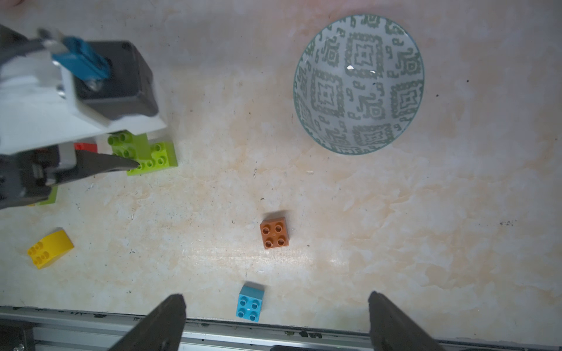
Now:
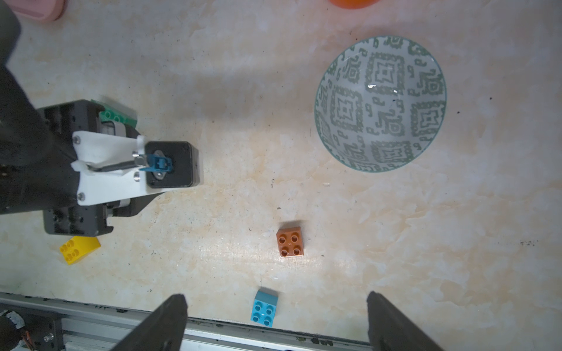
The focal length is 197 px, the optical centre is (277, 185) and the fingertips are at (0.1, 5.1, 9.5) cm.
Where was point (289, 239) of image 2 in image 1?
[273, 229]
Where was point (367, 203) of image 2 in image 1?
[351, 190]
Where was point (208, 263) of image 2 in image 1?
[190, 259]
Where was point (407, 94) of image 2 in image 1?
[386, 76]
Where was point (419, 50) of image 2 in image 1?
[396, 29]
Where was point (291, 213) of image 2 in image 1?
[274, 203]
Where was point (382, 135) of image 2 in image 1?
[363, 119]
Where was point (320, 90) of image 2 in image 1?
[299, 71]
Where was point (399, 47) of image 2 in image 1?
[376, 26]
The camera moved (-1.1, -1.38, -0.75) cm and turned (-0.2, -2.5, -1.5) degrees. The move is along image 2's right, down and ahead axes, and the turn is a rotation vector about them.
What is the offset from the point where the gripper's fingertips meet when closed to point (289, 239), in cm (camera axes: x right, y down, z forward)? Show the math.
In image 1: (273, 229)
Lens distortion: small, but non-square pixels can throw off triangulation
Depth by eye ≈ 25.4 cm
Right of the camera ≈ 1.6 cm
Down from the camera ≈ 6.4 cm
From the fingertips = (right, down, depth) − fingertips = (1.6, 6.4, 25.4) − (0.1, 5.1, 9.5) = (1.5, 1.3, 15.9) cm
Between the fingers? no
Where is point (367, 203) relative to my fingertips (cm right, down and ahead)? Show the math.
In image 1: (351, 190)
Lens distortion: small, but non-square pixels can throw off triangulation
Depth by eye ≈ 24.7 cm
Right of the camera ≈ 11.3 cm
Down from the camera ≈ 2.1 cm
From the fingertips = (right, down, depth) − fingertips = (11.3, 2.1, 24.7) − (0.1, 5.1, 9.5) = (11.2, -3.0, 15.2) cm
Between the fingers? no
